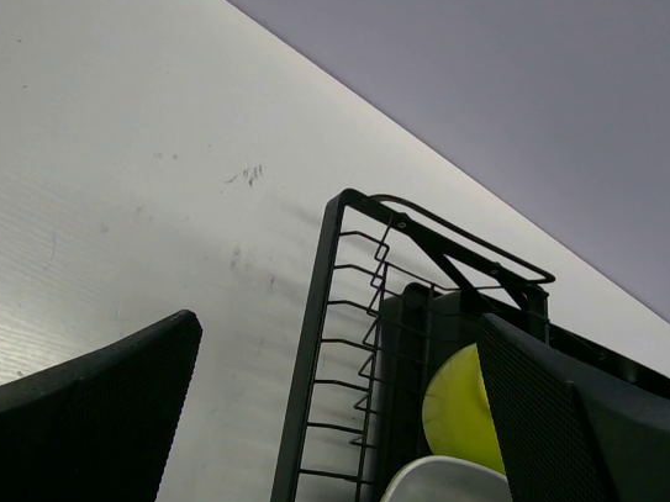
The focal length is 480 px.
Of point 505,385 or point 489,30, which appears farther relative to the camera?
point 489,30

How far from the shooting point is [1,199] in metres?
0.34

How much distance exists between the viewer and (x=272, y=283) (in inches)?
17.35

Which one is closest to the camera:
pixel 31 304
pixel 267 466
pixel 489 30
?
pixel 31 304

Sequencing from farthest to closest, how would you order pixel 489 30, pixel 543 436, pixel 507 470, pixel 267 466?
pixel 489 30 > pixel 267 466 > pixel 507 470 > pixel 543 436

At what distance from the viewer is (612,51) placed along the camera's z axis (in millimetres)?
439

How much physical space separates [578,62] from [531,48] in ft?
0.16

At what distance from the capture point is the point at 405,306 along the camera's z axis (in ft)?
1.53

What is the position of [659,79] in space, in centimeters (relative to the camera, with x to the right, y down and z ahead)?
(31.3, -16.6, 45.3)

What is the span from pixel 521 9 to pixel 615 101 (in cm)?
15.0

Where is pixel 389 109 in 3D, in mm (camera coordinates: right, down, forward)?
(64, -166, 567)

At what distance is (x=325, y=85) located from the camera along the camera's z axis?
21.31 inches

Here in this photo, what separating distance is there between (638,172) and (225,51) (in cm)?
48.7

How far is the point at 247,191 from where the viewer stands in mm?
453

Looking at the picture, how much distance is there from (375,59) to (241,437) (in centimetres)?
39.1

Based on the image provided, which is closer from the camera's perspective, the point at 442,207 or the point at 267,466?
the point at 267,466

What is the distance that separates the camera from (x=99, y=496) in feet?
0.30

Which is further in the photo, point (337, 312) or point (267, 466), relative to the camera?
point (337, 312)

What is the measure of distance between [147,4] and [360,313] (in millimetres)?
352

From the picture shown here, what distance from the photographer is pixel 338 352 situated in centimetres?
45.7

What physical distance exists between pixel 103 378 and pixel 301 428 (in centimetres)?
16.4

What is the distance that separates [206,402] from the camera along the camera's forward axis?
14.90 inches

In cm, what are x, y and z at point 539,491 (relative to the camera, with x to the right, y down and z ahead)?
(4.3, 5.0, 9.7)
